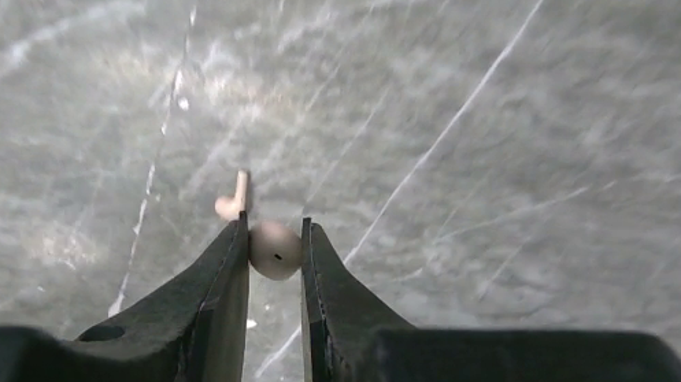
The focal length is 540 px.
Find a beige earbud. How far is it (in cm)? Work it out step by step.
Location: (226, 206)
Edge pixels: (221, 217), (248, 183)
Size in pixels = sqrt((248 - 221)^2 + (217 - 183)^2) = 43 px
Physical size: about 2.6 cm
Depth = focal length * physical size / size in pixels = 540 * 2.6 / 43 = 32.7 cm
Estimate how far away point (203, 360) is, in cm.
7.3
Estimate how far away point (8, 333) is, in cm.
3.4
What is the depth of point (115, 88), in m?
0.35
